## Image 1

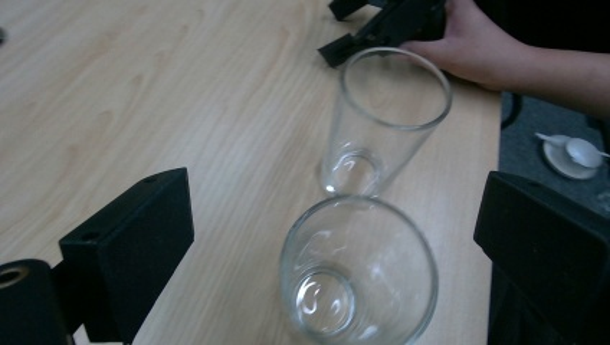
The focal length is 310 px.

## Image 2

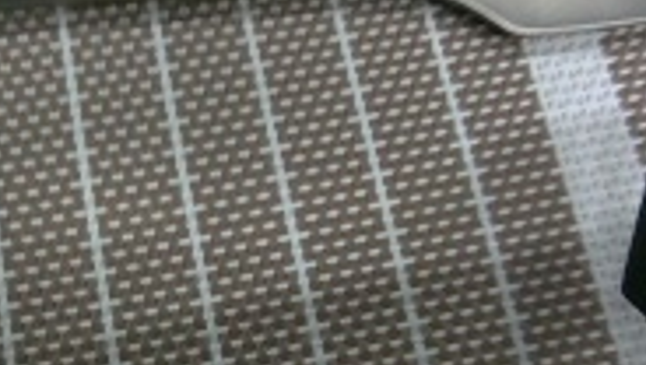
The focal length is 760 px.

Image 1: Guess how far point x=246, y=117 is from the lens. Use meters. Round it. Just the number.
0.29
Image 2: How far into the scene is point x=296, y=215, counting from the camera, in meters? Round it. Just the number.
0.10
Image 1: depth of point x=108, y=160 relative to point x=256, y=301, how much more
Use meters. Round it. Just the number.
0.04
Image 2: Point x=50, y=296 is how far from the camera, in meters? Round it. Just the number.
0.10
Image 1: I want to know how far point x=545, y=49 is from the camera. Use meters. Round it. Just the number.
0.30
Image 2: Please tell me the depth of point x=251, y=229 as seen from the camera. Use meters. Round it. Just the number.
0.10
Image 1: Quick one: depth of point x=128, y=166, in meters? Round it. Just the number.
0.26
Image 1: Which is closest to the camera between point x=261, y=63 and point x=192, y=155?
point x=192, y=155
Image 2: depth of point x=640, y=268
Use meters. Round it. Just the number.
0.10
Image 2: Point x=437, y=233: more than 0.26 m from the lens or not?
no
